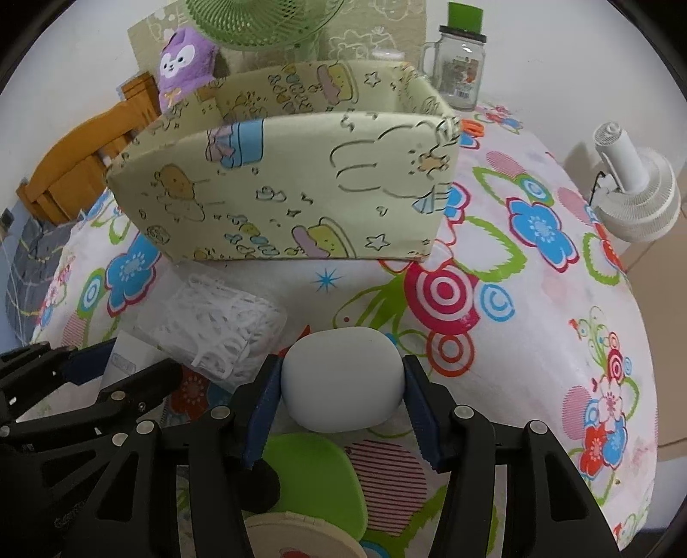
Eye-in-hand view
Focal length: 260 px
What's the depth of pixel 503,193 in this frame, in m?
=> 0.20 meters
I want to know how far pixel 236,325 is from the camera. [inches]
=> 5 inches
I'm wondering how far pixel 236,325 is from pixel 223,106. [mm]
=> 215 millimeters
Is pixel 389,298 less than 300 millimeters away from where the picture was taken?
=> yes
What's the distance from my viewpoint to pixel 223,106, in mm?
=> 190 millimeters
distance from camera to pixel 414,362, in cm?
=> 11 centimeters
